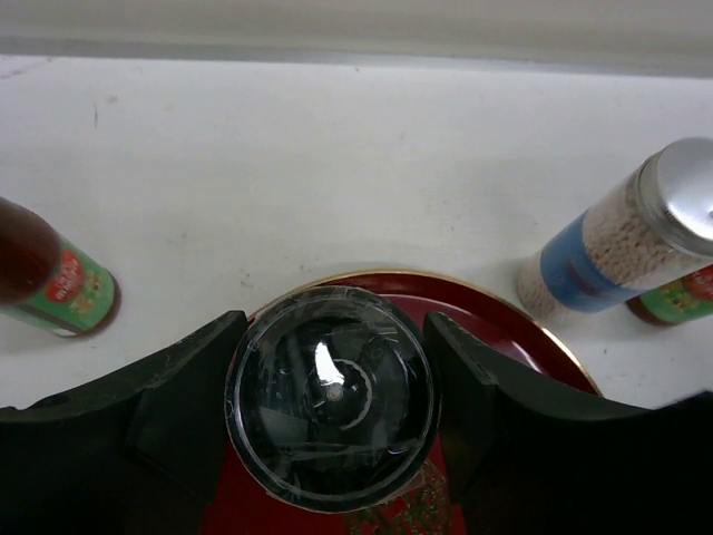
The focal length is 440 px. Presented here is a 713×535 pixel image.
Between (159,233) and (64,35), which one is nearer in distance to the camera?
(159,233)

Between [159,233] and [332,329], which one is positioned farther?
[159,233]

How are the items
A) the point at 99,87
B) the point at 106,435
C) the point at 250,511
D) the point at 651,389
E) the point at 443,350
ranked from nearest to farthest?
the point at 106,435, the point at 443,350, the point at 250,511, the point at 651,389, the point at 99,87

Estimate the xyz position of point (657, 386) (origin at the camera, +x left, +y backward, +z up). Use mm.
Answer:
(-229, -317, -83)

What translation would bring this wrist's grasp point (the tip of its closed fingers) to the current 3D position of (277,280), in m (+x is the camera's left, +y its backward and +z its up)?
(0.047, -0.171, 0.012)

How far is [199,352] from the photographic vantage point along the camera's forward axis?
0.105m

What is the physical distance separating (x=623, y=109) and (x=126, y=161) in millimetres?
448

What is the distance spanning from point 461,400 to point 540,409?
3.7cm

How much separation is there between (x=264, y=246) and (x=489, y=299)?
6.63 inches

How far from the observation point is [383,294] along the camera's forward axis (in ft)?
1.024

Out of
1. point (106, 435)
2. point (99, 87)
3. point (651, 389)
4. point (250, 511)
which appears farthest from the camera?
point (99, 87)

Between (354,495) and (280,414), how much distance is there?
30 millimetres

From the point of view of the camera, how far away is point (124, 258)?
0.317 metres

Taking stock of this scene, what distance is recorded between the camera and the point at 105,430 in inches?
2.59

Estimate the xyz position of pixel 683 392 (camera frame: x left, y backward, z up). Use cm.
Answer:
(-24.7, -31.7, -8.8)

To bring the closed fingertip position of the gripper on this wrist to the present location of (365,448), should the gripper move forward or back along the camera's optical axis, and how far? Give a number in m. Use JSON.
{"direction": "back", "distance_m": 0.029}

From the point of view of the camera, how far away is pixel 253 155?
356 millimetres

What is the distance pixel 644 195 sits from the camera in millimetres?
205

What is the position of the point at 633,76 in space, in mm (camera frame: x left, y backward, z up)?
(-282, -425, 195)

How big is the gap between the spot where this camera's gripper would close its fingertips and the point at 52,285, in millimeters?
172

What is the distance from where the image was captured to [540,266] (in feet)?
0.976

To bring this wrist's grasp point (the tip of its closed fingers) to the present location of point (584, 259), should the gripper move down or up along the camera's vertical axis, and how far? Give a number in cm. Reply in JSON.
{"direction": "up", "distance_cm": 2.5}

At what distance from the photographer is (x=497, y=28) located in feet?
1.349

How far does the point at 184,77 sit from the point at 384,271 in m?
0.252

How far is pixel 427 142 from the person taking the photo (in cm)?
37.5

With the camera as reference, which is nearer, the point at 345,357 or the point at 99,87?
the point at 345,357

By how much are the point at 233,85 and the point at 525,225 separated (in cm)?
27.8
